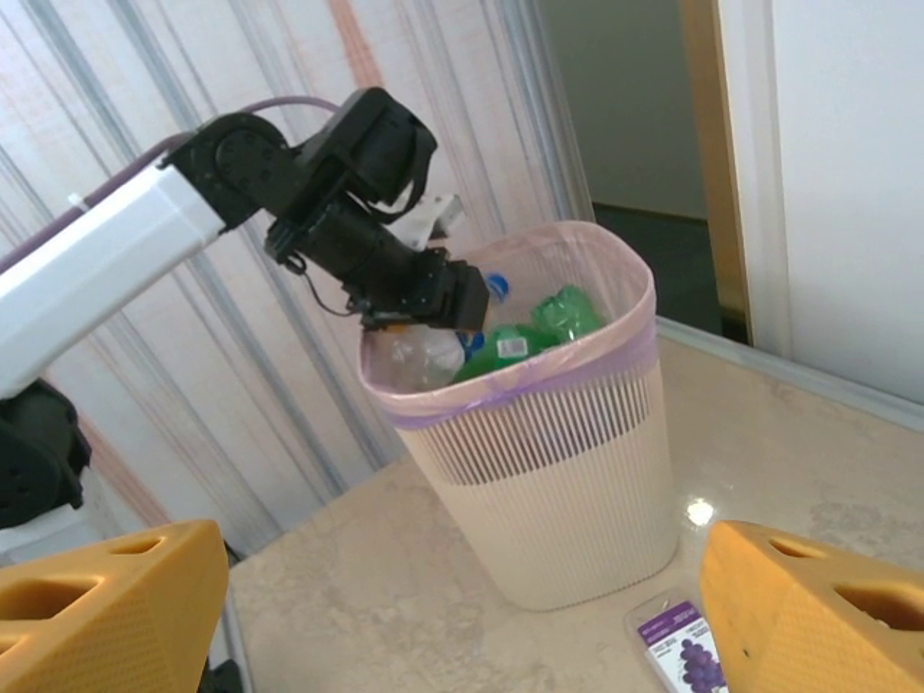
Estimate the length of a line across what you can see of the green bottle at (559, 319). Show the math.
Real size ≈ 5.8 cm
Edge pixels: (541, 331), (591, 302)
Apparent size = √((591 - 541)² + (331 - 302)²) = 58 px
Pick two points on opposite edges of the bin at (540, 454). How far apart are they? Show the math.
Real size ≈ 21.4 cm
Edge pixels: (438, 494), (655, 352)
Apparent size = √((655 - 438)² + (494 - 352)²) = 259 px
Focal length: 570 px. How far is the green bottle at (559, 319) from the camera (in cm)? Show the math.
Distance from the camera = focal length × real size / apparent size = 570 × 5.8 / 58 = 57.0 cm
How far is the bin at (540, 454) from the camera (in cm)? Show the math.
Distance from the camera = focal length × real size / apparent size = 570 × 21.4 / 259 = 47.1 cm
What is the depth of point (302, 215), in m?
0.391
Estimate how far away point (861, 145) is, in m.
0.588
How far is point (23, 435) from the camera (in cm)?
35.1
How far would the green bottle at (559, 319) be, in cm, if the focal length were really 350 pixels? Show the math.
Distance from the camera = focal length × real size / apparent size = 350 × 5.8 / 58 = 35.0 cm
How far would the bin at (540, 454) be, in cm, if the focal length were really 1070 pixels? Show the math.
Distance from the camera = focal length × real size / apparent size = 1070 × 21.4 / 259 = 88.4 cm
